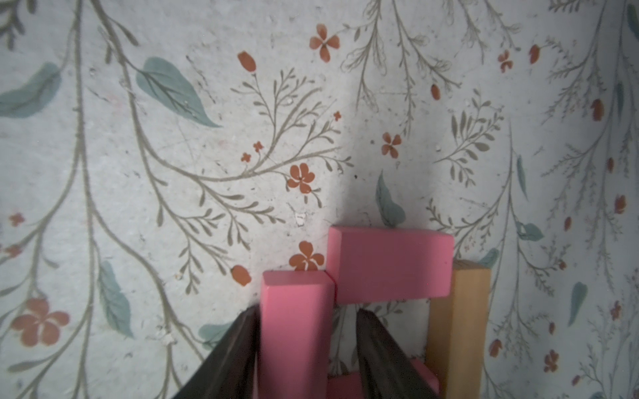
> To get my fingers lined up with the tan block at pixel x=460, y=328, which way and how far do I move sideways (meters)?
In the left-right direction, the tan block at pixel x=460, y=328 is displaced from the claw by 0.076 meters to the right.
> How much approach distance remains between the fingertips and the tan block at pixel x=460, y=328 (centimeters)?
Projected onto the approach axis, the distance from the fingertips to the tan block at pixel x=460, y=328 comes to 1.2 centimeters.
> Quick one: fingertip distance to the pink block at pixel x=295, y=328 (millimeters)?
The pink block at pixel x=295, y=328 is located 13 millimeters from the end effector's fingertips.
